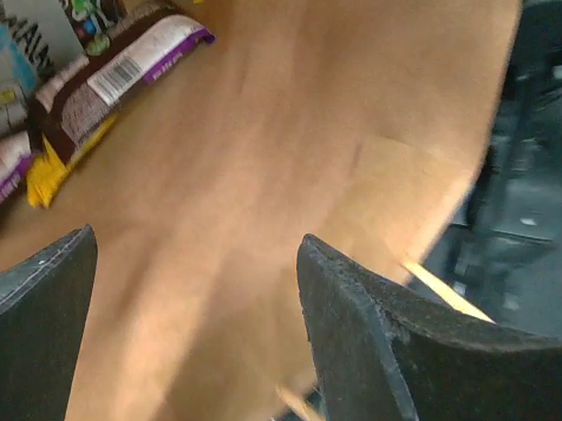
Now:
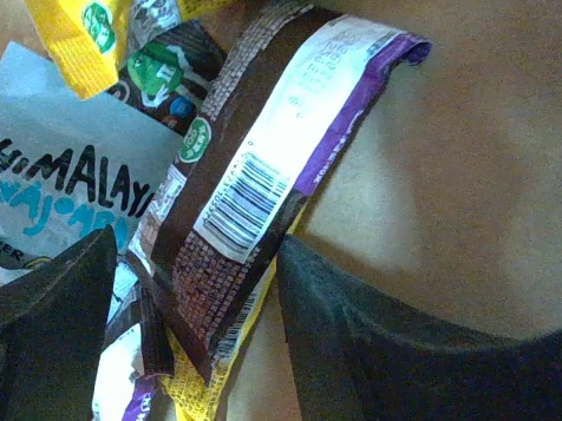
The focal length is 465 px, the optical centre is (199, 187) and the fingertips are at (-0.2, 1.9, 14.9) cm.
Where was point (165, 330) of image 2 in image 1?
[42, 136]
